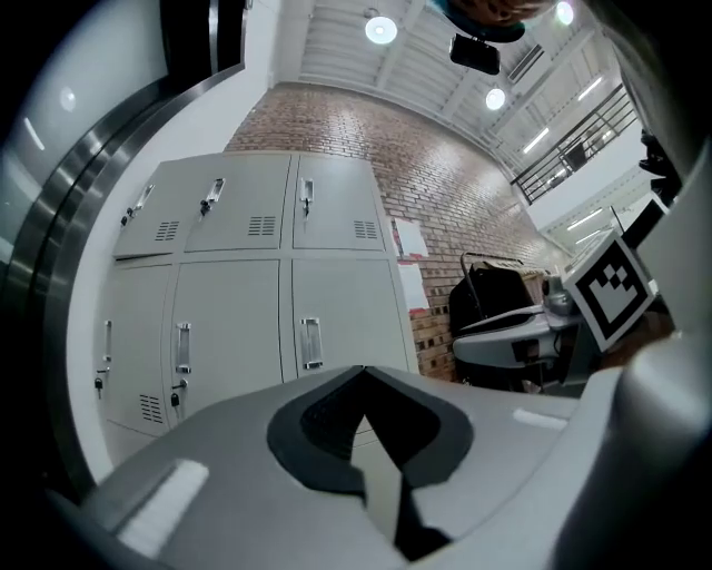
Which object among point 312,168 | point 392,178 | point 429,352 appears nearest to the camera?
point 312,168

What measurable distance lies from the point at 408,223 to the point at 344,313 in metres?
0.977

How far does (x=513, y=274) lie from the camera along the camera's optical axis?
758mm

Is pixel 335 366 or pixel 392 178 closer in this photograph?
pixel 335 366

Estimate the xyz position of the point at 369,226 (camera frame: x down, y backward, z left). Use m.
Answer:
(-0.167, -0.491, -0.036)

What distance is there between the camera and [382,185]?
119.3 cm

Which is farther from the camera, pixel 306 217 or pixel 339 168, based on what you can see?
pixel 339 168

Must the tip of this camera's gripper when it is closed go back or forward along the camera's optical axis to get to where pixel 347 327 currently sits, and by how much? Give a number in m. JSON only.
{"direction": "forward", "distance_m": 0.262}

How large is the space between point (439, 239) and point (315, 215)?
1.041 m

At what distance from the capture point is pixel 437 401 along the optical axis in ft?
0.193

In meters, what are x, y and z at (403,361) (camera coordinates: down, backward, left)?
(0.194, -0.381, -0.111)

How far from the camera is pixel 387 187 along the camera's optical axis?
1201 millimetres

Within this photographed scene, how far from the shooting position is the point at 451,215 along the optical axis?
133.5 cm

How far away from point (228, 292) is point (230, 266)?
62 millimetres

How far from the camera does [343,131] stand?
1353 mm

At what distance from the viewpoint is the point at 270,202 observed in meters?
0.422

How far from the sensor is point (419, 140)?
1784 mm

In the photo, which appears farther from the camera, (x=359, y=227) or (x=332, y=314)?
(x=359, y=227)

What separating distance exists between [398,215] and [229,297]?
1.112 metres

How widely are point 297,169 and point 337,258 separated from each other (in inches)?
14.28

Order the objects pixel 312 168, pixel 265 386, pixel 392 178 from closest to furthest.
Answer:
pixel 265 386, pixel 312 168, pixel 392 178

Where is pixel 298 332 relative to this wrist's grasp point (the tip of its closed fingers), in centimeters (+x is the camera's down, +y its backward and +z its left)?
(5.4, -22.9, 13.4)

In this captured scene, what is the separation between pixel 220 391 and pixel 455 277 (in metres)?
1.312

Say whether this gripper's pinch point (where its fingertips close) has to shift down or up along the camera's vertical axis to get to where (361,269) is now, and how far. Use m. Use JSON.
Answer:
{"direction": "up", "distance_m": 0.084}

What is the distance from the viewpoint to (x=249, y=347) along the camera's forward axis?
297 millimetres

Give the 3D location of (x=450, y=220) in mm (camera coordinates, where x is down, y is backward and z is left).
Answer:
(-528, -1299, -795)

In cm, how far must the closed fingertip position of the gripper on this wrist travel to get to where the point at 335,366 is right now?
26.5
